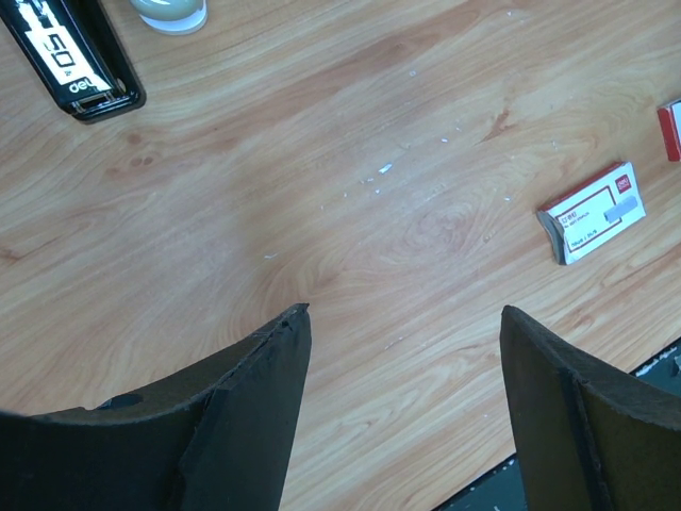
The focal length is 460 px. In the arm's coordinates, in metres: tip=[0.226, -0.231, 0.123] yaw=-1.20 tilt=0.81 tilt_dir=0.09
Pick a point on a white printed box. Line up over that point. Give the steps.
White printed box: at (593, 213)
Going straight down, the gripper lands at: (347, 265)
Offset right in the picture: about 0.153 m
Offset up in the picture: about 0.030 m
Picture right, in the arm's axes = (cos(yaw), sin(yaw)) = (cos(-1.20), sin(-1.20)) = (0.362, -0.932)
Picture up, in the arm's axes = (-sin(yaw), cos(yaw)) = (0.932, 0.362)
Move = offset right * picture right + offset up * picture up = 0.153 * (0.362, -0.932) + 0.030 * (0.932, 0.362) = (0.083, -0.132) m
New position = tip + move = (0.226, -0.231) + (0.083, -0.132) = (0.309, -0.363) m
Distance to move = sqrt(0.083^2 + (-0.132)^2) = 0.156 m
Lined up before moving (within 0.02 m)? 0.156 >= 0.02, so no
